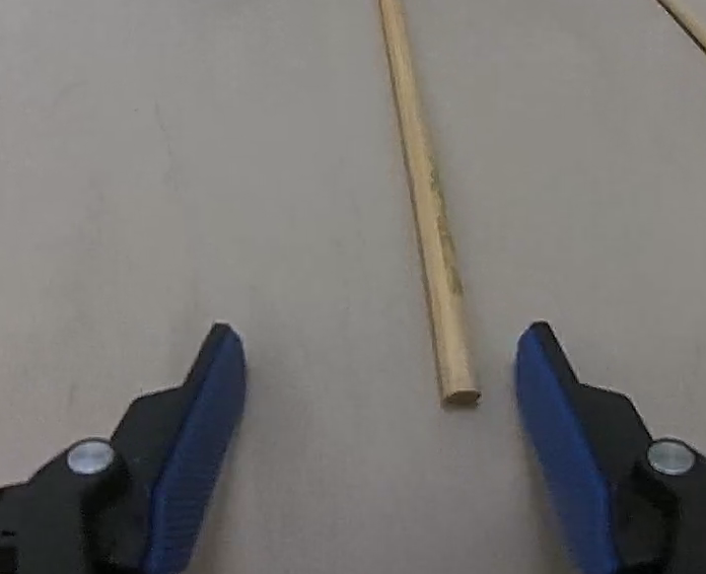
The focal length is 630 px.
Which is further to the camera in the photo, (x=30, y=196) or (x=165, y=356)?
(x=30, y=196)

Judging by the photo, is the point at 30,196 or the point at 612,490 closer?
the point at 612,490

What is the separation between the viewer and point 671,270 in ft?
0.437

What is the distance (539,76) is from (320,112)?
0.217 feet

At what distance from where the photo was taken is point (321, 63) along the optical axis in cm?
17.7

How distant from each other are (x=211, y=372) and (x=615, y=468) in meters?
0.068

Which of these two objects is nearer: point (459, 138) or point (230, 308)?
point (230, 308)

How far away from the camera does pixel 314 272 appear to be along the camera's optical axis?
13.8cm

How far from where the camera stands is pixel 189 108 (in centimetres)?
17.0

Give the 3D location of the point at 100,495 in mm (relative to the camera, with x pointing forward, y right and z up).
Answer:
(74, -33, -28)

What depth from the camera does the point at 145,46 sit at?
7.40 inches

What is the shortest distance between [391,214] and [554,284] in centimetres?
4.1

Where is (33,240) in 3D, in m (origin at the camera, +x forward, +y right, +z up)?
(0.146, -0.083, 0.009)

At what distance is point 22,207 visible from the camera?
15.2cm

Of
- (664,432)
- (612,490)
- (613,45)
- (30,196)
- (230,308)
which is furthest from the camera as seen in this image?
(613,45)

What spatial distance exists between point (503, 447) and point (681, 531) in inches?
2.00

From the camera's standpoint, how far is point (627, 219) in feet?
0.464

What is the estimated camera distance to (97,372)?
12.7 centimetres

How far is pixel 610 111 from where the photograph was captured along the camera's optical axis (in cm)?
16.2

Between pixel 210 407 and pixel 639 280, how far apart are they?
0.316 feet

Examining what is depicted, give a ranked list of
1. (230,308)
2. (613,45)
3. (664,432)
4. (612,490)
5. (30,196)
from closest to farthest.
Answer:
(612,490)
(664,432)
(230,308)
(30,196)
(613,45)

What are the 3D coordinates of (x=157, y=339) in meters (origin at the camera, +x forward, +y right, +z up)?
(0.130, -0.042, -0.012)

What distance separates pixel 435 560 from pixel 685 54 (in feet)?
0.567
